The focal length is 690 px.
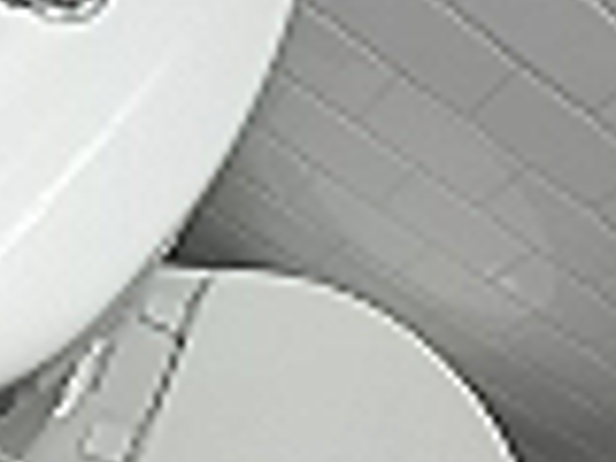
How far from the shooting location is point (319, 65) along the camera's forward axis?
25.34 inches

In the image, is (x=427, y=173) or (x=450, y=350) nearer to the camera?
(x=427, y=173)

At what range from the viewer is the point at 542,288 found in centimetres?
70.9

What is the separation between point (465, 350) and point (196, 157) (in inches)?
22.59

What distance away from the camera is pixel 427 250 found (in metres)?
0.740

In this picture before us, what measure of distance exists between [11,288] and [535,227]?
52.1 centimetres

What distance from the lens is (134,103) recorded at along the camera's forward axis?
32.8cm

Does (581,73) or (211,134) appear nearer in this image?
(211,134)

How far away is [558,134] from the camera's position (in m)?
0.590

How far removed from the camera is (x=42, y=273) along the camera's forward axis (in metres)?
0.271

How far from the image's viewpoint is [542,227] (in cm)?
66.0

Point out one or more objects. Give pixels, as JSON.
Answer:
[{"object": "closed lid", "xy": [350, 442]}]

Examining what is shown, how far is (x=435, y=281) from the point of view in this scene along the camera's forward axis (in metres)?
0.767

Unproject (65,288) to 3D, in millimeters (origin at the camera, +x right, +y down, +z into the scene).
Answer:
(-93, 23, 273)

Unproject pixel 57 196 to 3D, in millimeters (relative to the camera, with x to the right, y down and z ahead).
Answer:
(-101, -14, 288)

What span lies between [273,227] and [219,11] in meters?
0.444

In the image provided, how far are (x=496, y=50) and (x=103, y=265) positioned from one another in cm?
40.2

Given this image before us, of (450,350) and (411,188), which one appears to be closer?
(411,188)
